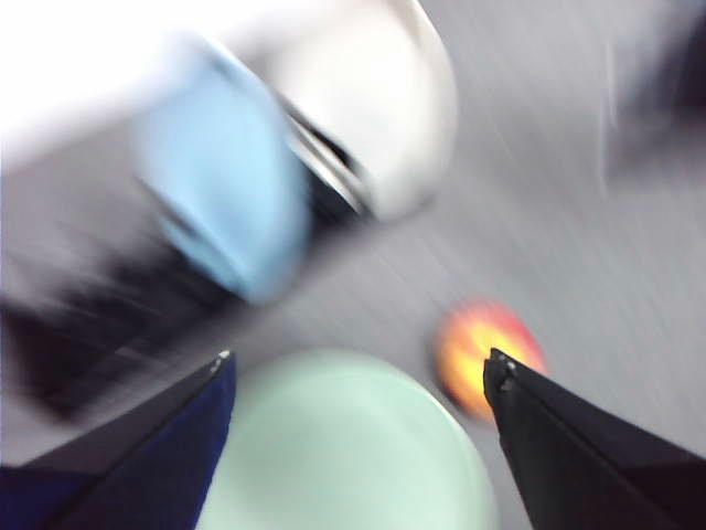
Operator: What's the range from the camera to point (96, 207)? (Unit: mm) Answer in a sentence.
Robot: The distance between the lens and point (96, 207) is 587 mm.
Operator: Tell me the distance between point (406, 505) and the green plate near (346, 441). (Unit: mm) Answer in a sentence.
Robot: A straight line from point (406, 505) to the green plate near (346, 441) would be 62 mm long.
